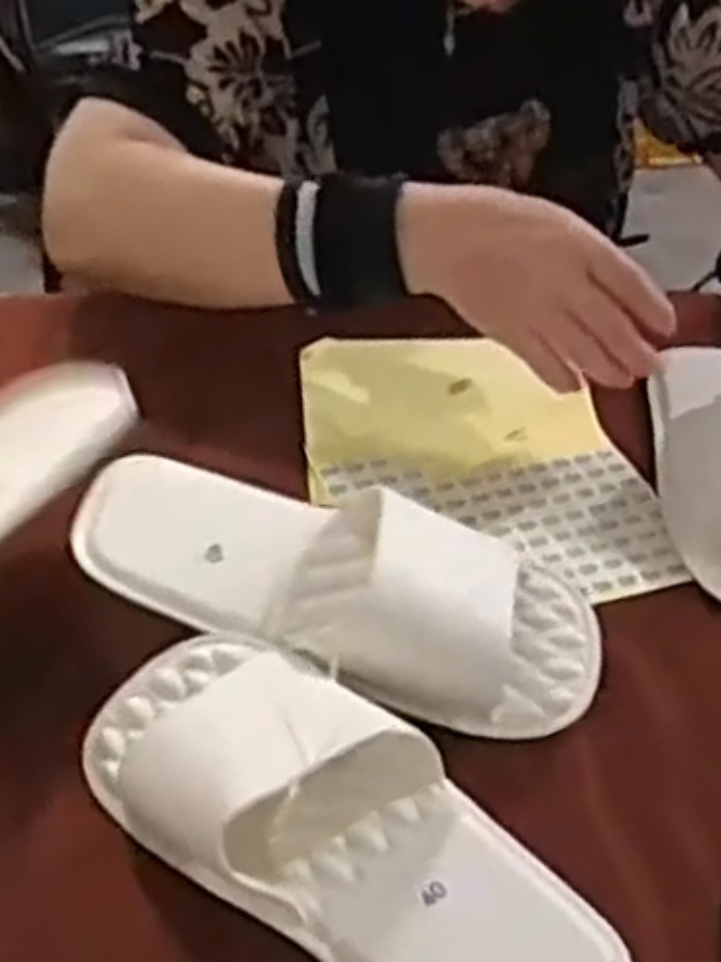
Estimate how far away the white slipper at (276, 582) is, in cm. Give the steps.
Edge pixels: (91, 481), (598, 689)
Actual size across the view ≈ 24.7 cm
Size in the image = √((598 - 91)² + (689 - 481)²) = 548 px
Focal length ≈ 1310 px
Depth = focal length × actual size / size in the image = 1310 × 24.7 / 548 = 59.0 cm
